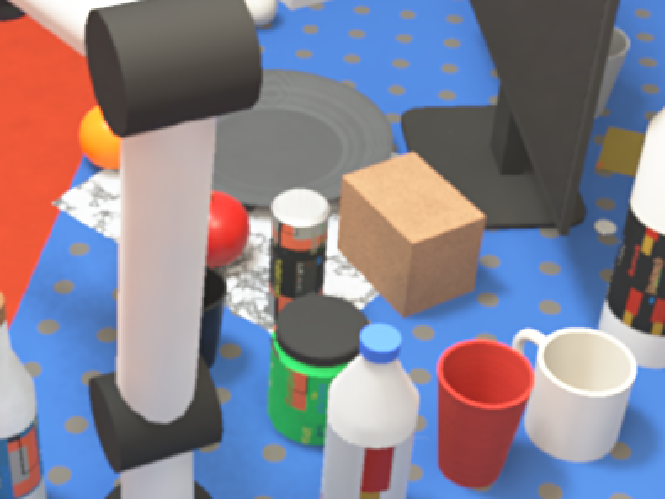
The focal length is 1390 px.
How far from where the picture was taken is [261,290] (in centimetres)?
137.9

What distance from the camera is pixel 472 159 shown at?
1553mm

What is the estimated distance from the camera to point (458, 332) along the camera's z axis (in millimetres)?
1351

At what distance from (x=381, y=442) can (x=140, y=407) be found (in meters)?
0.192

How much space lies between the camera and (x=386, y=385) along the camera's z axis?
1.045 meters

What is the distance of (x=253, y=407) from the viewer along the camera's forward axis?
125.7 cm

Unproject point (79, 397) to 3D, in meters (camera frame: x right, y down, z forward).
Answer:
(-0.229, 0.134, 1.252)

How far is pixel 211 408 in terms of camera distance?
101.3cm

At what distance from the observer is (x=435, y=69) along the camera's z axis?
170.8 centimetres

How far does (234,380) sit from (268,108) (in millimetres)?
440

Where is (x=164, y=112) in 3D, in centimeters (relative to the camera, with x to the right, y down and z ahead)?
(-9.3, -7.6, 76.3)

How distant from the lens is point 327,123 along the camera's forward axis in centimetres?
160.0

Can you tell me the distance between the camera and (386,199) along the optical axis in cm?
134.8

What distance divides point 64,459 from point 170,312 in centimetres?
34.2

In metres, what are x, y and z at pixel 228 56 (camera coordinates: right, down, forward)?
(-0.057, -0.106, 0.762)
